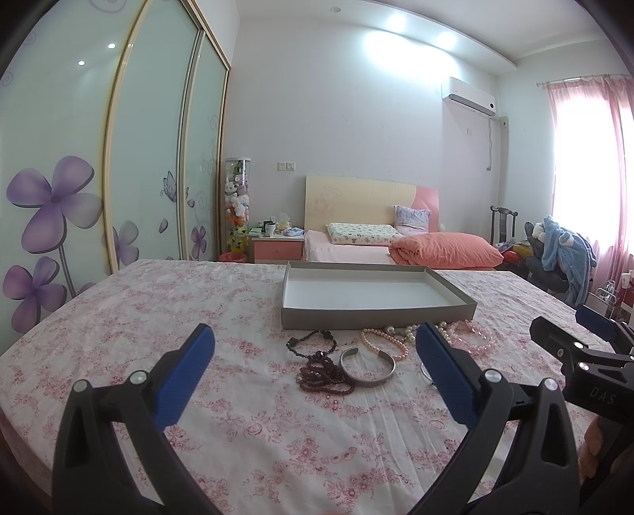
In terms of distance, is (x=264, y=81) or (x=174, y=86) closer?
(x=174, y=86)

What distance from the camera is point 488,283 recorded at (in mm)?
534

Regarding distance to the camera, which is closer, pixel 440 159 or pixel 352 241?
pixel 352 241

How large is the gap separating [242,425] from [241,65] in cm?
290.7

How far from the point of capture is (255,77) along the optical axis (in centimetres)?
197.1

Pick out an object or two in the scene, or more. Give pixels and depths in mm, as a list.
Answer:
- empty grey tray [377, 313]: 328 mm
- floral bedspread [139, 317]: 305 mm

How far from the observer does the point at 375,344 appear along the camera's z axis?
306 mm

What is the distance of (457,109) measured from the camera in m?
2.210

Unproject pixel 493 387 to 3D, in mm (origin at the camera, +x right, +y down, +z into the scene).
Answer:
(56, 41, 54)

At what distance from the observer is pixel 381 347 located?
29.9 centimetres

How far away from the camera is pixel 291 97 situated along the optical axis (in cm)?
208.5

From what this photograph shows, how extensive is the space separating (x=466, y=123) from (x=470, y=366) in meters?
3.345

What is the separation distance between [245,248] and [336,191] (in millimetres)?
1040

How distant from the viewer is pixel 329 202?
2.359m

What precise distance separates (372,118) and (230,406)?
2672 mm

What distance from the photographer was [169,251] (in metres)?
1.366

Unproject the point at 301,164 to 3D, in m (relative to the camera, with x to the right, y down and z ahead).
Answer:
(-0.147, -0.930, 2.304)
